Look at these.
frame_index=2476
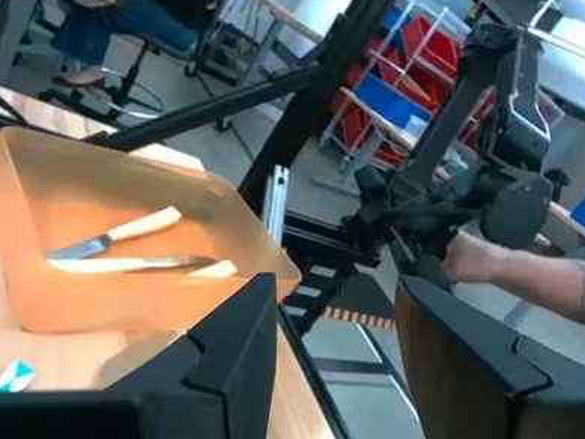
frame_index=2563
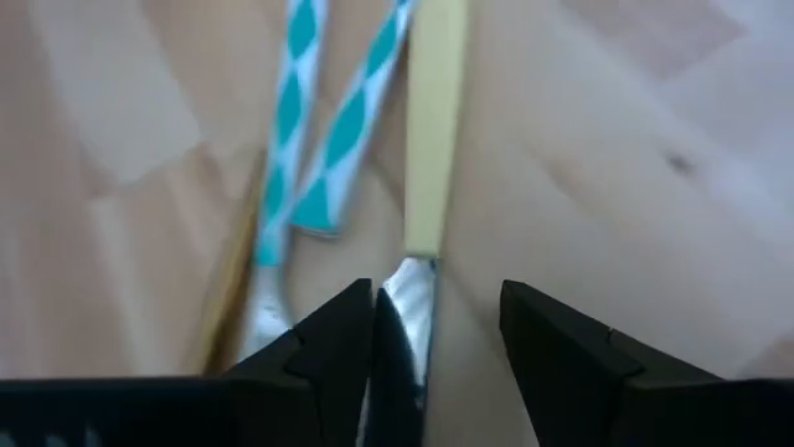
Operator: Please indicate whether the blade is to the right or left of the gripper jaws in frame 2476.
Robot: left
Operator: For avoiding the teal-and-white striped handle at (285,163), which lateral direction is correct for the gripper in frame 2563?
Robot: right
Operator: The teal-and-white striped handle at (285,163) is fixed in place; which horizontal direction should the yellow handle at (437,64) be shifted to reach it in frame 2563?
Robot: left
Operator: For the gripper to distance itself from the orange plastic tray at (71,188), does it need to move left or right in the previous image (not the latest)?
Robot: right
